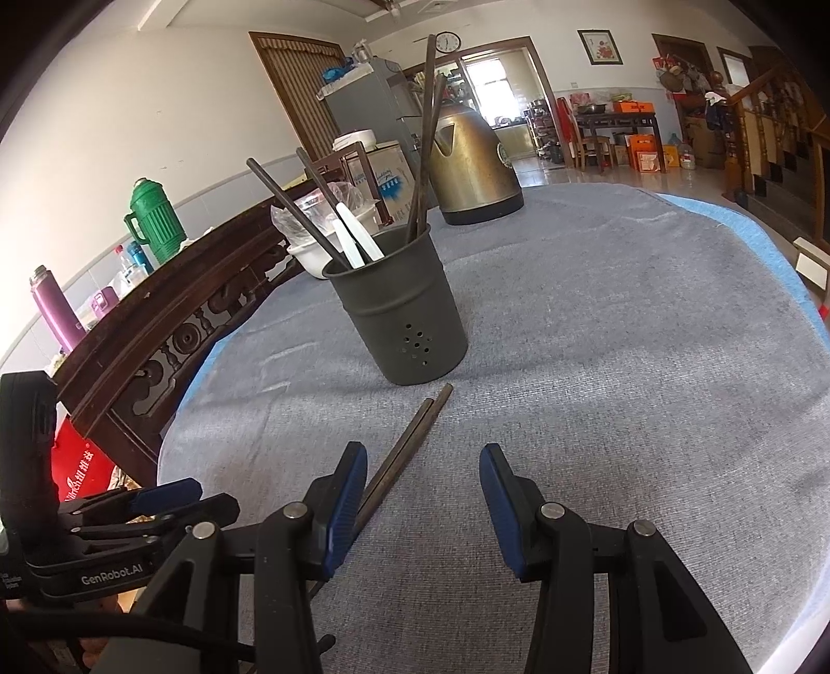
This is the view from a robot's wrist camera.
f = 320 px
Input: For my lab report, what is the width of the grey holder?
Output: 7.6cm
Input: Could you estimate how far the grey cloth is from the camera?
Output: 17.4cm
